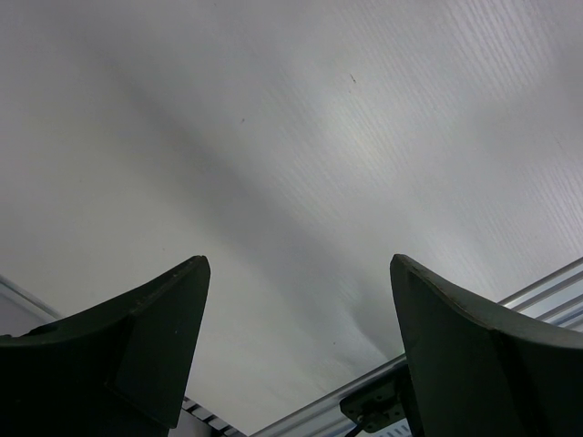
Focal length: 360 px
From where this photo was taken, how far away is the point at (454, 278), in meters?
around 0.346 m

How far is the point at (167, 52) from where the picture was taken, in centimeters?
around 24.3 cm

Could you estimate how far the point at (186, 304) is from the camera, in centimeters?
around 12.0 cm

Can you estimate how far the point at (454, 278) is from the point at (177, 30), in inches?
around 12.5 in

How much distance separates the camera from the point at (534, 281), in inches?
around 13.9 in

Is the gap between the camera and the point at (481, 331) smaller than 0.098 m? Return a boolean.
true

